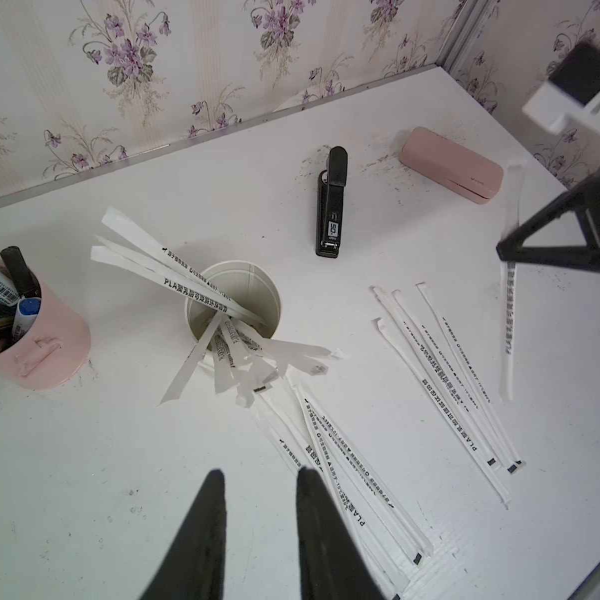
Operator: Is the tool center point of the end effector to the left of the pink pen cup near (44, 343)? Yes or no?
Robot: no
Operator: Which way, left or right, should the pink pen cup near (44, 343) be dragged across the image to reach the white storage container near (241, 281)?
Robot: right
